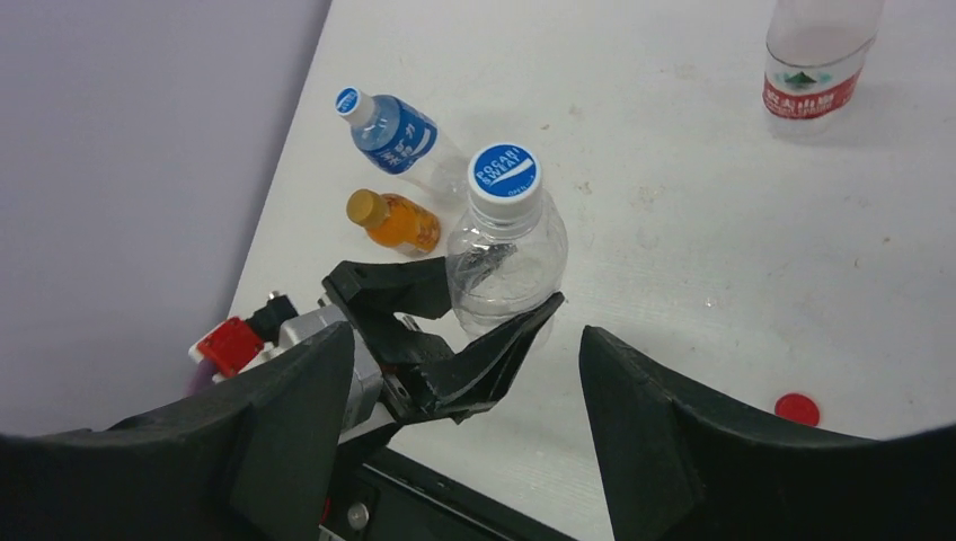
In a depth image where larger numbers mean farther from the camera, which would have the smaller value, the blue-and-white cap at (506, 192) or the orange-gold cap at (366, 209)?
The blue-and-white cap
Would the blue-and-white cap at (506, 192) take up less of the picture if it were relocated to the orange bottle at (399, 224)'s position?
Yes
